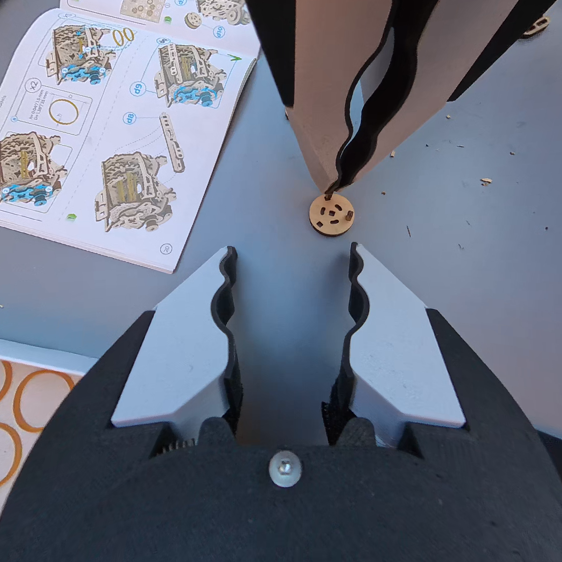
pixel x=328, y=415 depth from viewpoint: 5.5 inches.
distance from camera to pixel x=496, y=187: 6.4 inches.
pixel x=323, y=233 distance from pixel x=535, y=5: 4.3 inches.
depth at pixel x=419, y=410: 2.5 inches.
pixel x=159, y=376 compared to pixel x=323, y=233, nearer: Pixel x=159, y=376.
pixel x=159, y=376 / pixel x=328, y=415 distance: 3.7 inches.
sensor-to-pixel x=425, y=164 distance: 6.6 inches.
